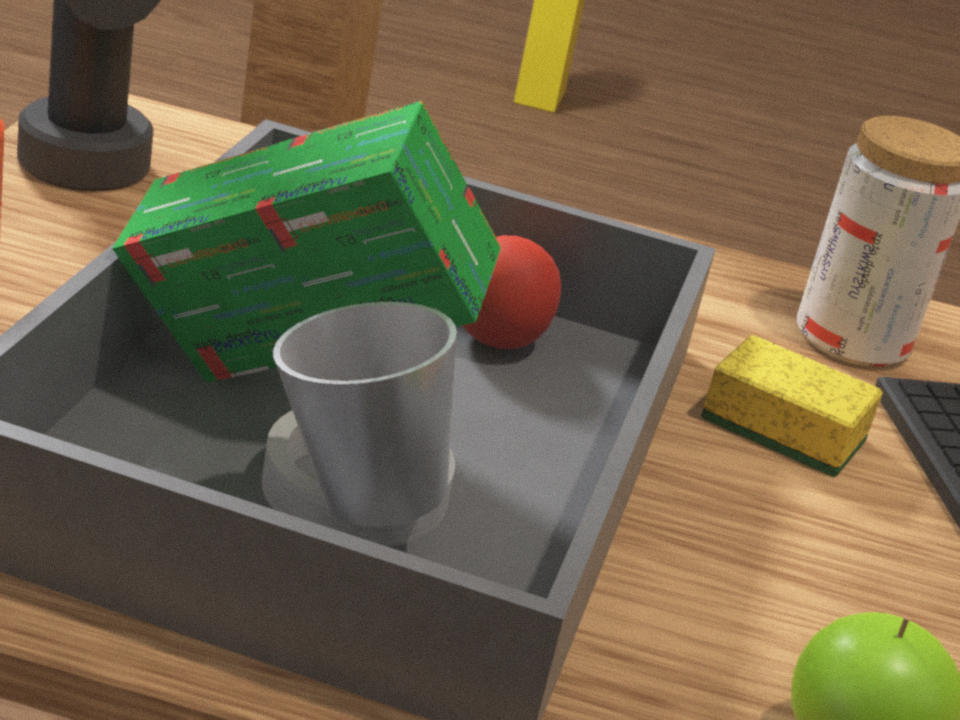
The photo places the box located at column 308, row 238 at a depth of 842 mm.
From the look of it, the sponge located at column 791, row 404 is 963 mm from the camera.
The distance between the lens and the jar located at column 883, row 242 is 1046 mm.
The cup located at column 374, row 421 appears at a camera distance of 750 mm.
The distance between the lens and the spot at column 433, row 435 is 771 mm.
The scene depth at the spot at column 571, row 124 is 3643 mm.
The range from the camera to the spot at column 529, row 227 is 1048 mm.
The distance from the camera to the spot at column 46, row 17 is 3632 mm.
